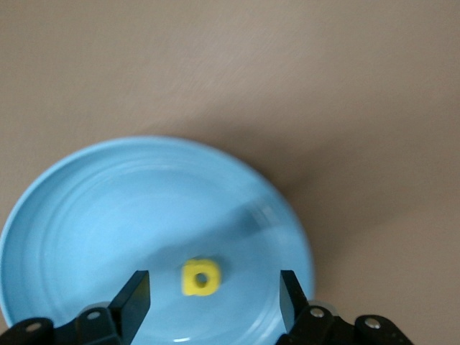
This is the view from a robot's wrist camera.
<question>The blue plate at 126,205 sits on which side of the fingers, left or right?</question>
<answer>Left</answer>
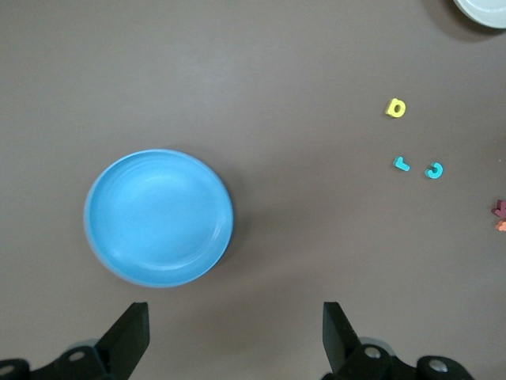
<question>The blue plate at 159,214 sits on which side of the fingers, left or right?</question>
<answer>Left</answer>
